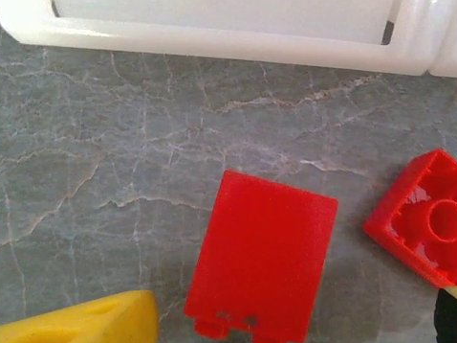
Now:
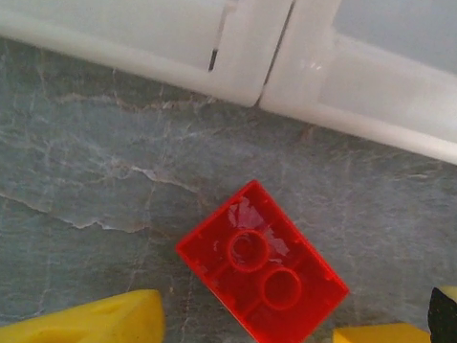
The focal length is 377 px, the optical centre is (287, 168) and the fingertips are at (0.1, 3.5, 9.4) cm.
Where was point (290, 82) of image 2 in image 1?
out of view
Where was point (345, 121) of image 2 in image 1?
out of view
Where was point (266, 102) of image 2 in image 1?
[440, 66]
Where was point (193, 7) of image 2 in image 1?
out of view
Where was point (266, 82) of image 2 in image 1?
[443, 44]
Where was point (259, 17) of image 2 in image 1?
out of view
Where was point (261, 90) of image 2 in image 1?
[438, 53]
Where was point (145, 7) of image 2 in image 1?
out of view
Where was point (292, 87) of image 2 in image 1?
out of view
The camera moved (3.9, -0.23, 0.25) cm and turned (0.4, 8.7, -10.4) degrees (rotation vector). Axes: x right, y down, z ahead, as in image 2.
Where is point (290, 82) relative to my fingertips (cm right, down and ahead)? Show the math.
Same point in image 1: out of view, so can't triangulate
Depth by eye ≈ 10.8 cm
Right of the camera = (x - centre x) × depth / focal length = (290 - 287) × 10.8 / 377 = 0.1 cm
Down from the camera = (y - centre y) × depth / focal length = (82 - 168) × 10.8 / 377 = -2.5 cm
From the fingertips = (right, down, depth) - fingertips = (0.1, -2.5, 10.8) - (0.1, 3.5, 9.4) = (0.0, -6.0, 1.4) cm
Between the fingers? no
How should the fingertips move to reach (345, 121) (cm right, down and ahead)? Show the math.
Same point in image 1: out of view, so can't triangulate
Depth by eye ≈ 11.8 cm
Right of the camera = (x - centre x) × depth / focal length = (345 - 287) × 11.8 / 377 = 1.8 cm
Down from the camera = (y - centre y) × depth / focal length = (121 - 168) × 11.8 / 377 = -1.5 cm
From the fingertips = (right, down, depth) - fingertips = (1.8, -1.5, 11.8) - (0.1, 3.5, 9.4) = (1.7, -5.0, 2.4) cm
Between the fingers? no
